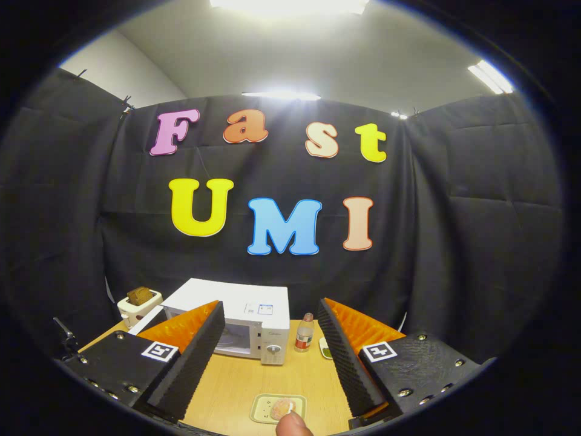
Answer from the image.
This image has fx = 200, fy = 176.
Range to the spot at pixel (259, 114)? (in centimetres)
It's about 86.7 cm away.
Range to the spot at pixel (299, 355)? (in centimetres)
It's about 53.9 cm away.
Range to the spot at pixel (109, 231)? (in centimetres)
It's about 70.0 cm away.
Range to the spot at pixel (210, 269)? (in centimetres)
It's about 84.4 cm away.
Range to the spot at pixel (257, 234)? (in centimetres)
It's about 87.4 cm away.
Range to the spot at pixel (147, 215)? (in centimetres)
It's about 78.2 cm away.
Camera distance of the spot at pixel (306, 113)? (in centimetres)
It's 90.6 cm away.
